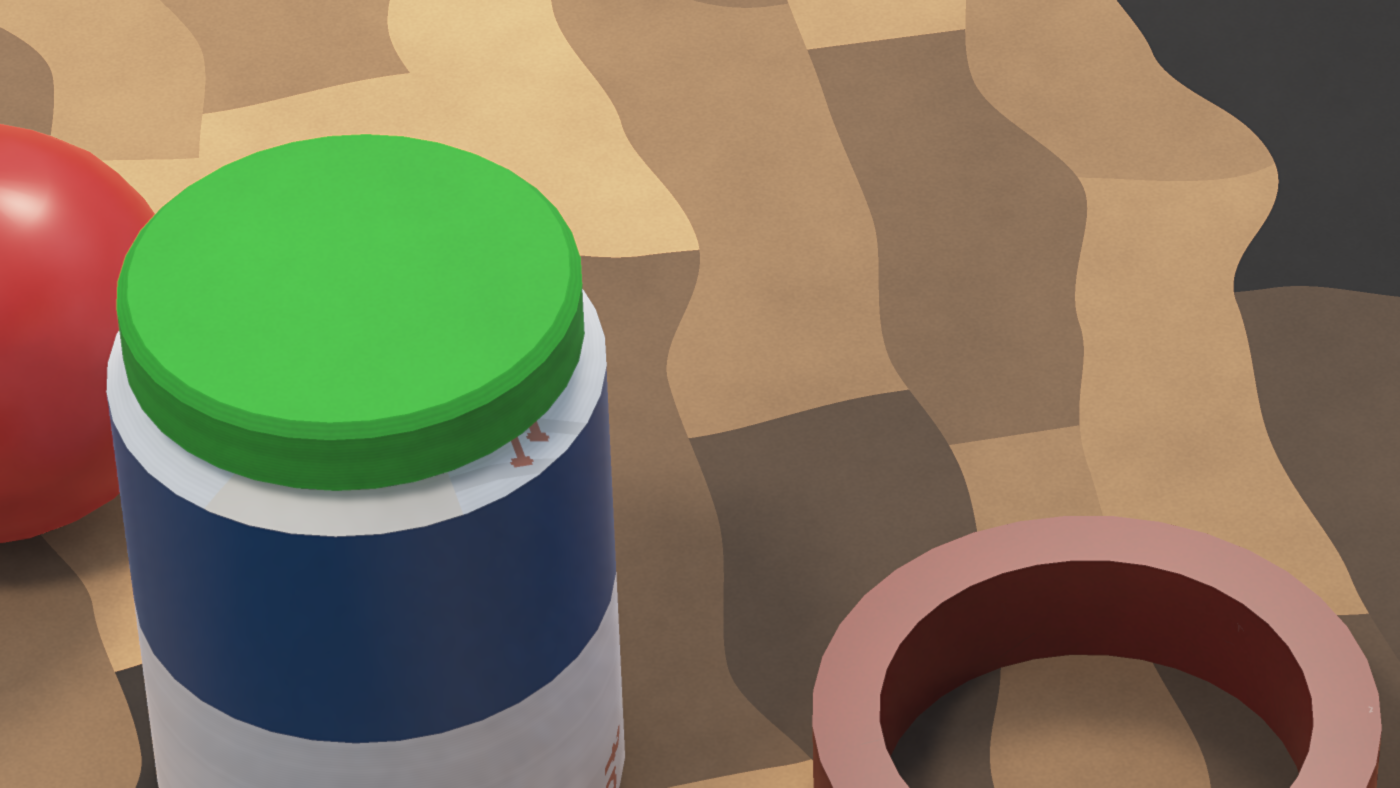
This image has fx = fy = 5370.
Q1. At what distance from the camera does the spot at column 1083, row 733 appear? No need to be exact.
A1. 0.97 m

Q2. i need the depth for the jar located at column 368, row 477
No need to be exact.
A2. 0.86 m

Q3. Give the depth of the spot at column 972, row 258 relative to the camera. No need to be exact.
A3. 1.07 m

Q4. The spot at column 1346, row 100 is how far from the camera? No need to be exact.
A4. 1.10 m

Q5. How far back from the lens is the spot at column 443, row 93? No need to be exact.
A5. 1.11 m

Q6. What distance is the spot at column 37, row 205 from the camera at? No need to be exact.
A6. 0.98 m

